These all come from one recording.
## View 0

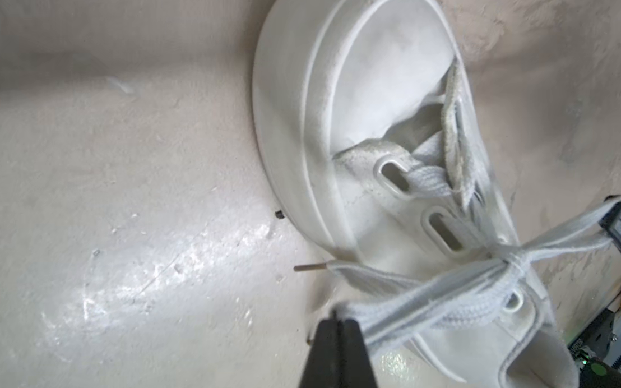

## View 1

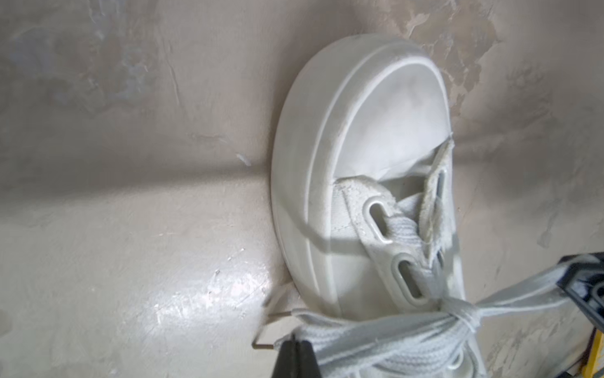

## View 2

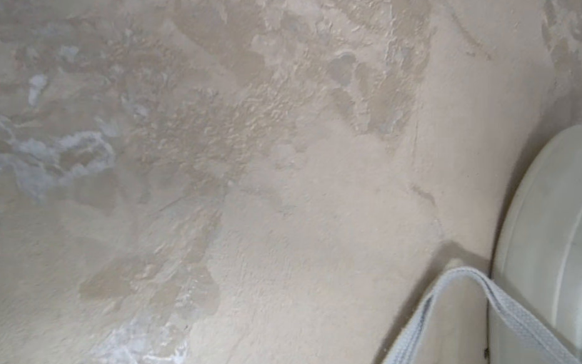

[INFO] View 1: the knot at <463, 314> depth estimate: 12.0 cm
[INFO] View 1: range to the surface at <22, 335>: 11.8 cm
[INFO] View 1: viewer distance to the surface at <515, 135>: 24.8 cm
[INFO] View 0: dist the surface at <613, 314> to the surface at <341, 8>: 58.8 cm
